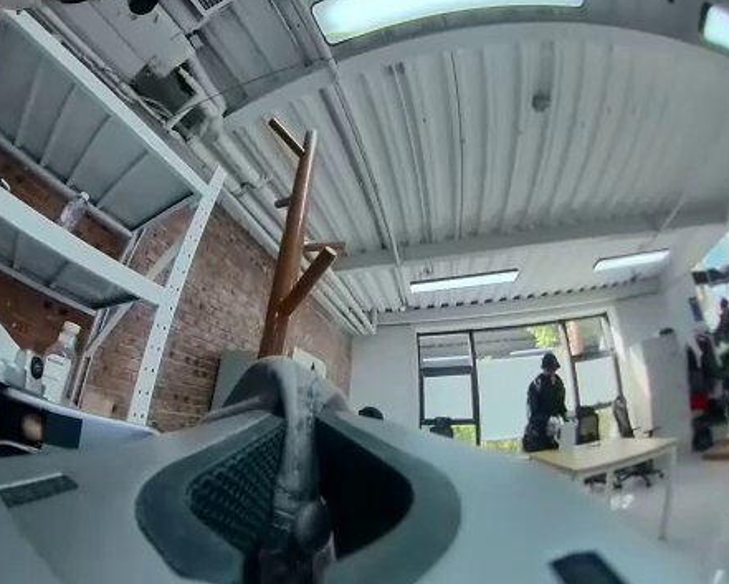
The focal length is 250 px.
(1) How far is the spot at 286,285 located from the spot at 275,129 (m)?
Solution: 0.332 meters.
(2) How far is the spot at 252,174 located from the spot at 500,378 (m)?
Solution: 4.394 meters.
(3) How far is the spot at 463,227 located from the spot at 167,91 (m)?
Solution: 2.712 meters.
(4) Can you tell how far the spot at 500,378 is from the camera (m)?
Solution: 3.886 meters.
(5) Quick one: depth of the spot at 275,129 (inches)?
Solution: 16.0 inches.
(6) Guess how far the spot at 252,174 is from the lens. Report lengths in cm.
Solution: 139.6 centimeters.
